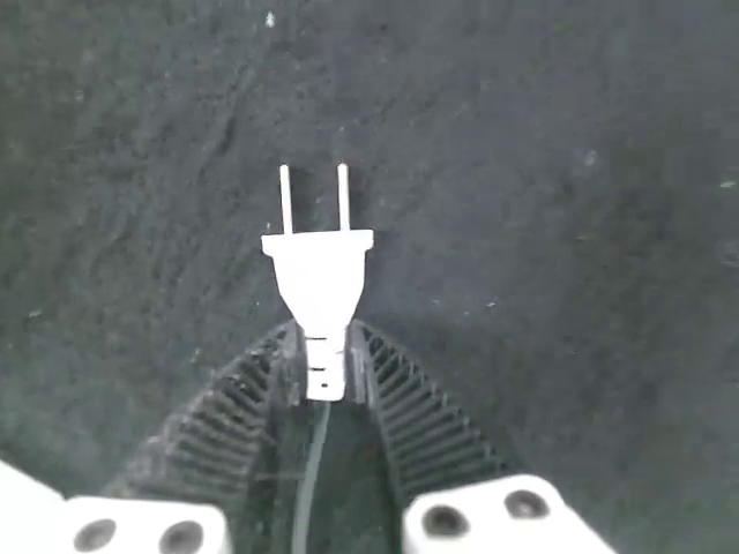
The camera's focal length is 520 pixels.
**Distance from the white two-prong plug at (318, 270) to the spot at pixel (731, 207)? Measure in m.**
Around 0.109 m.

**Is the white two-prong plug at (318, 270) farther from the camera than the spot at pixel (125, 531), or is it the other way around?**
Farther: the white two-prong plug at (318, 270)

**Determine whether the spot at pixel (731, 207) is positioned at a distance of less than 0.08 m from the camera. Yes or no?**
no

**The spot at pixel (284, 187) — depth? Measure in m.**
Its depth is about 0.120 m.

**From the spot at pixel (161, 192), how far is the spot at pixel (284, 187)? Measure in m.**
Around 0.027 m.

